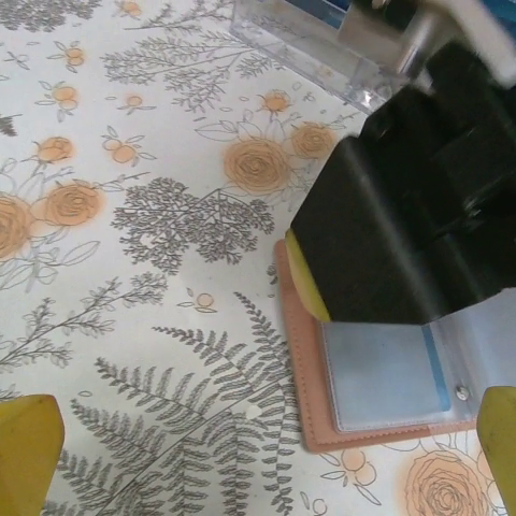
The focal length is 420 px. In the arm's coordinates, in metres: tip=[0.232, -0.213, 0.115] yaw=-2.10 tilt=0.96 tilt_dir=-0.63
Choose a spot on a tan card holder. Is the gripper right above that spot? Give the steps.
Tan card holder: at (320, 424)
Going straight down, the gripper lands at: (237, 449)
Error right in the image ~ 0.037 m
Error up in the image ~ 0.010 m
Image right, in the arm's axes = (cos(yaw), sin(yaw)) = (cos(-2.10), sin(-2.10)) = (-0.505, -0.863)
Image up, in the arm's axes = (-sin(yaw), cos(yaw)) = (0.863, -0.505)
Move = error right * image right + error up * image up = 0.037 * (-0.505, -0.863) + 0.010 * (0.863, -0.505) = (-0.010, -0.037) m
Goal = tip + move = (0.232, -0.213) + (-0.010, -0.037) = (0.222, -0.250) m
Length of the move = sqrt((-0.010)**2 + (-0.037)**2) = 0.038 m
Lined up (within 0.02 m)? 0.038 >= 0.02, so no
